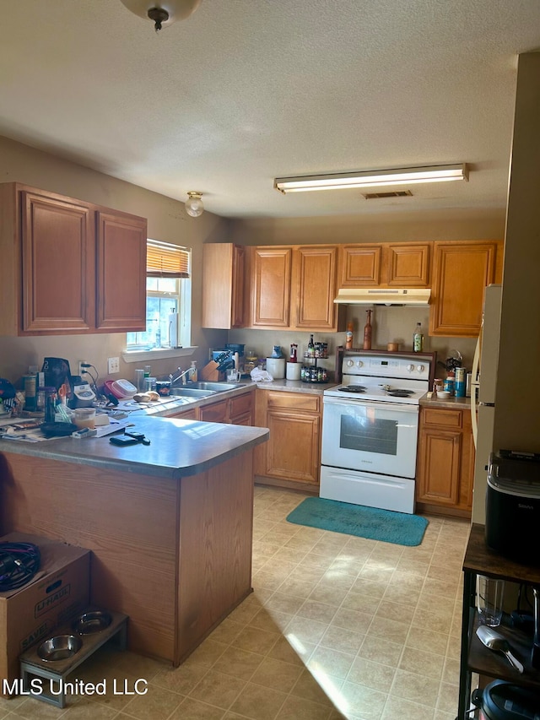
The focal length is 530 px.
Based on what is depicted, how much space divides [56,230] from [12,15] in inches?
48.3

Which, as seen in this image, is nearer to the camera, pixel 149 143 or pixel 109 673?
pixel 109 673

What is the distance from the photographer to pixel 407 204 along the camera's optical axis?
427cm

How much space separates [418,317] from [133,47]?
3370 millimetres

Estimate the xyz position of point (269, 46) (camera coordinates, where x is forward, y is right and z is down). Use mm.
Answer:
(1860, -1, -1110)

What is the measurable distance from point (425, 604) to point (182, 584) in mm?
1368

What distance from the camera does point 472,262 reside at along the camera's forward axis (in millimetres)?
4129

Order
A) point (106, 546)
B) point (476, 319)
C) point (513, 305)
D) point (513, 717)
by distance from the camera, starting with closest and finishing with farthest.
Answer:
point (513, 717)
point (513, 305)
point (106, 546)
point (476, 319)

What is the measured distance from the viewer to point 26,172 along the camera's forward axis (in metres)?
3.06

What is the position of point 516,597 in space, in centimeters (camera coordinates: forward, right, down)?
(201, 94, 90)

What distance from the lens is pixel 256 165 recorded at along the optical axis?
10.8 ft

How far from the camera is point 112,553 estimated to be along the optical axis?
7.86 ft

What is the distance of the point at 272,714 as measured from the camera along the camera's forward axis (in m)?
2.01

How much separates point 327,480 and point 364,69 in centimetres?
320

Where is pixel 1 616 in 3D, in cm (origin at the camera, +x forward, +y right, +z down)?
(204, -104, 99)

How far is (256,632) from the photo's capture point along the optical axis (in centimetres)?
253

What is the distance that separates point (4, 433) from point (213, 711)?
5.17 ft

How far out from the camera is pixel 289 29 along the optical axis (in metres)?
1.75

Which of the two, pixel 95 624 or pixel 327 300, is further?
pixel 327 300

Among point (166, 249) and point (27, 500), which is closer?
point (27, 500)

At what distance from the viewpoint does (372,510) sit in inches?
165

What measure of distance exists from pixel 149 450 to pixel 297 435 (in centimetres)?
231

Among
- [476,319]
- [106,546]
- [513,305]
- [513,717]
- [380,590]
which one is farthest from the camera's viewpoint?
[476,319]
